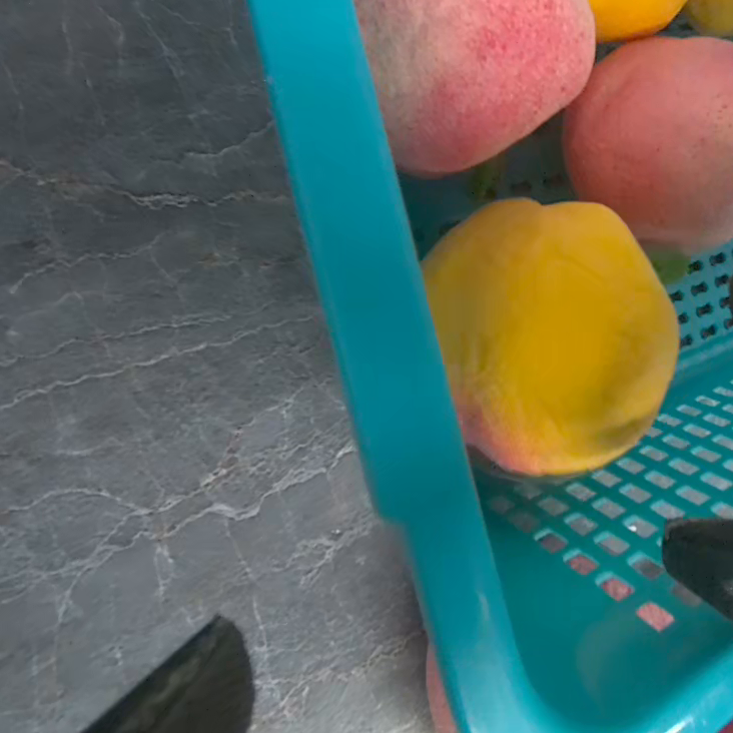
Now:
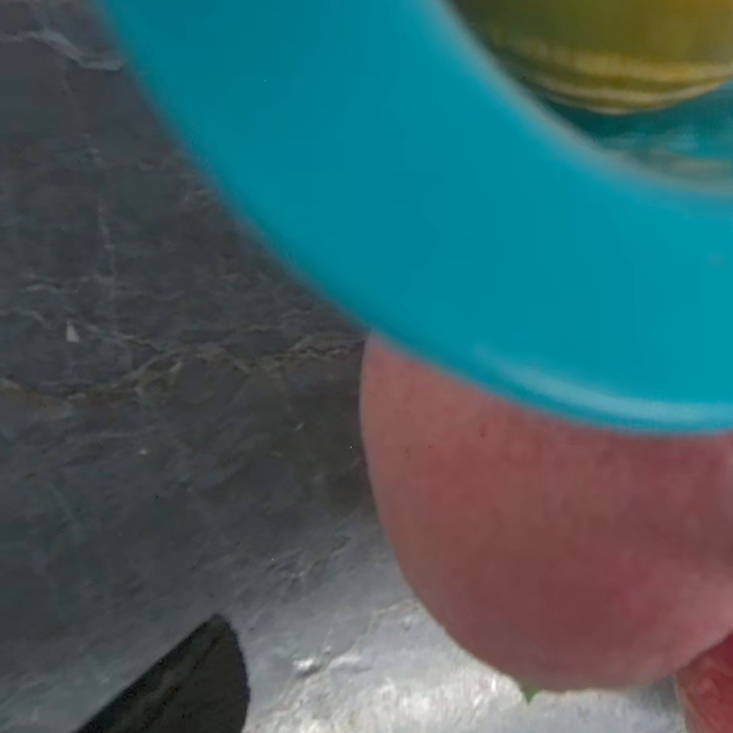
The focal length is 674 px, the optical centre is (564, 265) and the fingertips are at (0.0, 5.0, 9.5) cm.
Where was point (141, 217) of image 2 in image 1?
[278, 602]
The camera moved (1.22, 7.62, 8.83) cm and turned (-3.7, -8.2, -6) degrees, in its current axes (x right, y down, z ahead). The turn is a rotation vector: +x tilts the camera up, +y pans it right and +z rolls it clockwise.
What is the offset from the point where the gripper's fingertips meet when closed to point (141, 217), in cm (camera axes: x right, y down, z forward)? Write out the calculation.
Match in image 1: (278, 602)
Lens distortion: small, but non-square pixels can throw off triangulation
Estimated depth ≈ 11.6 cm
Right of the camera = (x - centre x) · depth / focal length = (141 - 564) · 11.6 / 674 = -7.3 cm
Down from the camera = (y - centre y) · depth / focal length = (217 - 265) · 11.6 / 674 = -0.8 cm
From the fingertips = (right, down, depth) - fingertips = (-7.3, -0.8, 11.6) - (0.0, 5.0, 9.5) = (-7.3, -5.8, 2.1) cm
Between the fingers? no
